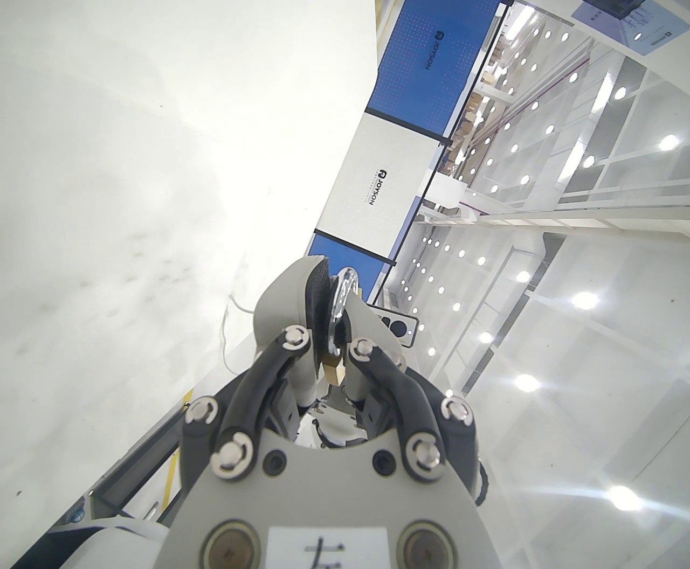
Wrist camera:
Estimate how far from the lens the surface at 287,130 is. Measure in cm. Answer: 27.7 cm
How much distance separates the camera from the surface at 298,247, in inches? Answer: 22.5 in
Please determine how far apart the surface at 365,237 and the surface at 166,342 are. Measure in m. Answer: 2.609 m
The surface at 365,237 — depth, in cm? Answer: 274.3 cm
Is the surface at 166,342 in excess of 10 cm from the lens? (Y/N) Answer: Y
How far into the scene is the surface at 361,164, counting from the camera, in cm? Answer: 252.4 cm
